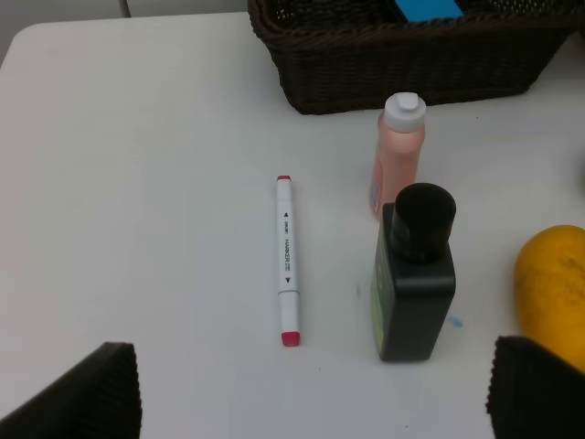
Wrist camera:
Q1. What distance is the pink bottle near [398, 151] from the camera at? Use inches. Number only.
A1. 15.2

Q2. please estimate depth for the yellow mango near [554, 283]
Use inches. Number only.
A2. 14.0

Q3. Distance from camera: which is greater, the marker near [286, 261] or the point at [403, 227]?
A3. marker near [286, 261]

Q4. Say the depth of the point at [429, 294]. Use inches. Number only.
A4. 11.9

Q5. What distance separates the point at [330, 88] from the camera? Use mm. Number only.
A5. 497

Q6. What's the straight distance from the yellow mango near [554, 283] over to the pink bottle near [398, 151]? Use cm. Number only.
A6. 13.2

